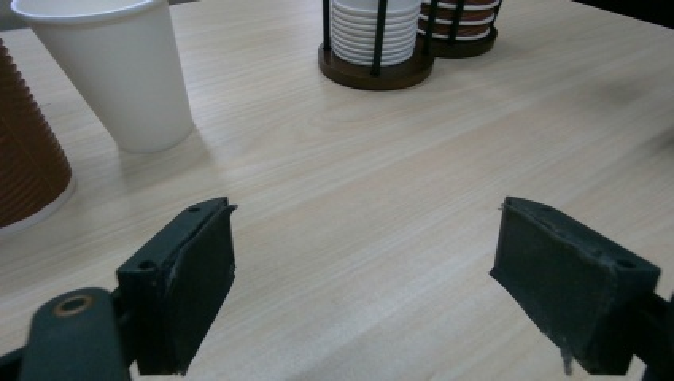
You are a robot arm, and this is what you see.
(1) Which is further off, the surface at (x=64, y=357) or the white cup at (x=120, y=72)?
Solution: white cup at (x=120, y=72)
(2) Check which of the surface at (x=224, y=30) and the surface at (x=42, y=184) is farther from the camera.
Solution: surface at (x=224, y=30)
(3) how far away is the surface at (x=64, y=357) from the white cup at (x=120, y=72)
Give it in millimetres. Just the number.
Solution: 182
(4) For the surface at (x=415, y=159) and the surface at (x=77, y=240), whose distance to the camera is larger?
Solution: surface at (x=415, y=159)
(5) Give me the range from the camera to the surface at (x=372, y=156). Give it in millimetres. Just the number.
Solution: 232
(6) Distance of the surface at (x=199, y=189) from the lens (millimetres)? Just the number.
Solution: 208
